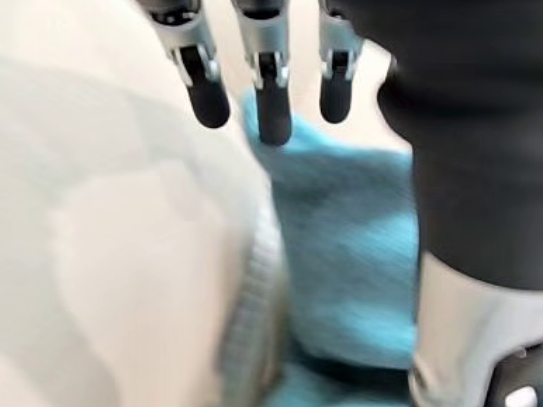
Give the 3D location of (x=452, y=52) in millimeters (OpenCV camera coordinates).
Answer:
(21, -17, 47)

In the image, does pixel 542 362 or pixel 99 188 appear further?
pixel 99 188

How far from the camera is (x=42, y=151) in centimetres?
12.1

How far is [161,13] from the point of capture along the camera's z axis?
0.368 feet

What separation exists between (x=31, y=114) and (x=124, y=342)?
0.068 m

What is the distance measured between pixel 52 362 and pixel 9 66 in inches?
2.99

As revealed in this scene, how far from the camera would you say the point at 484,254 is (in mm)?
58

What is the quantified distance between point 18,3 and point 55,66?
0.056 ft

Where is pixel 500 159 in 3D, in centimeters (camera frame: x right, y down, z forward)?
(2.8, -0.5, 5.0)

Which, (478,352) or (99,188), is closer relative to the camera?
(478,352)

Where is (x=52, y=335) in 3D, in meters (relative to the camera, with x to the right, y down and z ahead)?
(-0.055, 0.033, 0.113)

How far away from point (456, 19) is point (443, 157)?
0.055 ft

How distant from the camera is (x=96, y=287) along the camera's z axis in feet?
0.409

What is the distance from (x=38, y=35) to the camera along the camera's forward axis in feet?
0.407

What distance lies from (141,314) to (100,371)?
0.020 m

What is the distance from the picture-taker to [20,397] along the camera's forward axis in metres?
0.104

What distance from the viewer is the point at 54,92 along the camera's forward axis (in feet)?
0.412

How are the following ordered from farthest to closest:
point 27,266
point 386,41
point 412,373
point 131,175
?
point 131,175 → point 27,266 → point 412,373 → point 386,41

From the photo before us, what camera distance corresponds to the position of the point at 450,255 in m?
0.061

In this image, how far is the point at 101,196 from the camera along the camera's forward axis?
0.433 feet

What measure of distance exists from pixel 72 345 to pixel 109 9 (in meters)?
0.103

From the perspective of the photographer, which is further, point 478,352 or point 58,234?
point 58,234

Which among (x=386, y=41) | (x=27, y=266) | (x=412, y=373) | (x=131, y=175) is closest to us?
(x=386, y=41)
